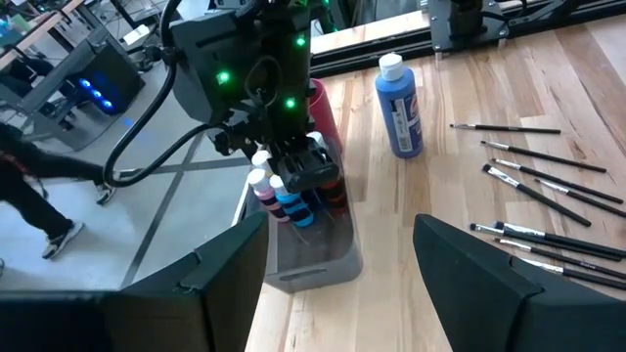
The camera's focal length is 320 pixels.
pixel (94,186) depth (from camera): 245.3 centimetres
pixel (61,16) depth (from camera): 279.9 centimetres
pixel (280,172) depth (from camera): 31.8 centimetres
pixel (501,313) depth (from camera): 6.5 centimetres
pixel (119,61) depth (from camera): 309.9 centimetres
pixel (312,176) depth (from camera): 30.3 centimetres
